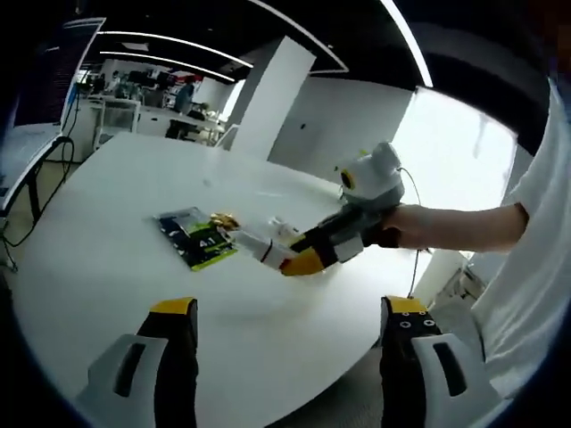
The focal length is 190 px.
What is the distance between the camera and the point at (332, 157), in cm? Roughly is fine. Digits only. 298
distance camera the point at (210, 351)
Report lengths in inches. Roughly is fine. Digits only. 6
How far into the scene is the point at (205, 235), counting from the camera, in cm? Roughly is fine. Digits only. 34
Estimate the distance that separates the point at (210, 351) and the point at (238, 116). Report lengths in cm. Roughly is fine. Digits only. 306
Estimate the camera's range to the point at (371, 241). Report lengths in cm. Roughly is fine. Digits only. 21
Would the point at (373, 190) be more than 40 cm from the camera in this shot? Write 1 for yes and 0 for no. 0
